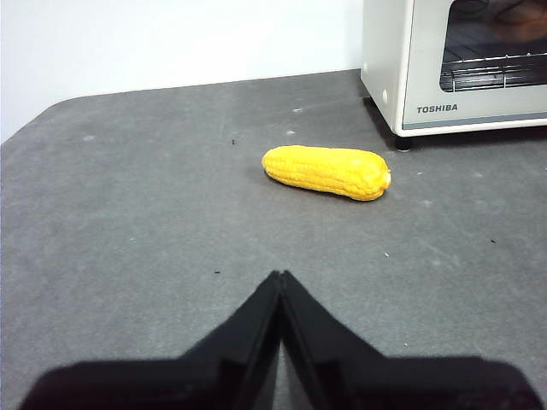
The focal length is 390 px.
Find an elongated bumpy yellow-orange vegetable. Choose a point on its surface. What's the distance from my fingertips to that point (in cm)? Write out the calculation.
Where the fingertips would meet: pixel (283, 298), depth ≈ 12.3 cm
Elongated bumpy yellow-orange vegetable: pixel (357, 174), depth ≈ 34.3 cm
Ahead = object depth − fingertip depth = 34.3 − 12.3 = 22.0 cm
Right of the fingertips ≈ 6.8 cm
Down from the fingertips ≈ -5.7 cm
Distance = √(ahead² + right² + down²) = √(22.0² + 6.8² + (-5.7)²) = 23.7 cm
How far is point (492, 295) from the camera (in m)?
0.26
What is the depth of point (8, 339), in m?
0.26
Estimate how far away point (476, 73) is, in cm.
37.7
